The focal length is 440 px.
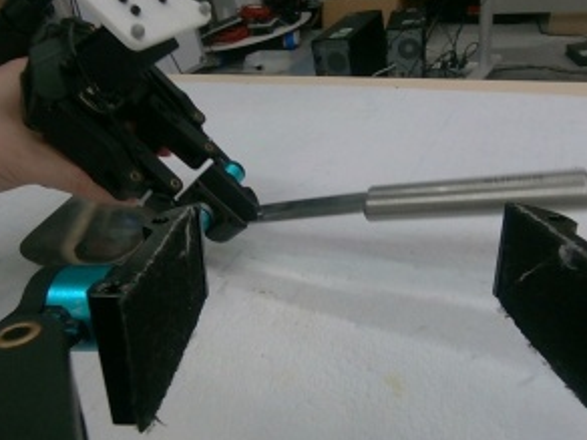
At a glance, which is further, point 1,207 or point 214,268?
point 1,207

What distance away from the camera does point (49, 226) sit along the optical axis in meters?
0.36

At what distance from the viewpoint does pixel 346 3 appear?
2380 millimetres

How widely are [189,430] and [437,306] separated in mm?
130

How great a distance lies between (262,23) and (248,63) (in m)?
0.31

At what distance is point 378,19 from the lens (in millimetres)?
1815

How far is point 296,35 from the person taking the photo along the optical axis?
2679mm

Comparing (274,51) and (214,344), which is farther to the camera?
(274,51)

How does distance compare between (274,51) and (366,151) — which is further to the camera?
(274,51)

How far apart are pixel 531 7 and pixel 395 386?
189.9cm

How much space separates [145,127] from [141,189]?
5.2 cm

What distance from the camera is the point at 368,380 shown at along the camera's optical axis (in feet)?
0.64

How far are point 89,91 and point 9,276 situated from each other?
0.18 metres

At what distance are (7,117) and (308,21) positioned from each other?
2801 millimetres

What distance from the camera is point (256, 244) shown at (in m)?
0.29

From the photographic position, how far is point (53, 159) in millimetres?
229

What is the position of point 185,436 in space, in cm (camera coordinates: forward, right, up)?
(19.2, -4.7, -9.4)

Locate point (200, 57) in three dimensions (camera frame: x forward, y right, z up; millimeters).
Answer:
(2517, -537, 940)

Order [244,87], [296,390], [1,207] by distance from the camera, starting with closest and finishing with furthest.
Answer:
[296,390], [1,207], [244,87]

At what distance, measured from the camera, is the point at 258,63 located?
255.9 centimetres

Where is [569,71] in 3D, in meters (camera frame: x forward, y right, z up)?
(1.789, 1.165, 0.628)

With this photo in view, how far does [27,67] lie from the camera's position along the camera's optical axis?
0.21 meters

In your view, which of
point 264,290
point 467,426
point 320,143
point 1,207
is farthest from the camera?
point 1,207
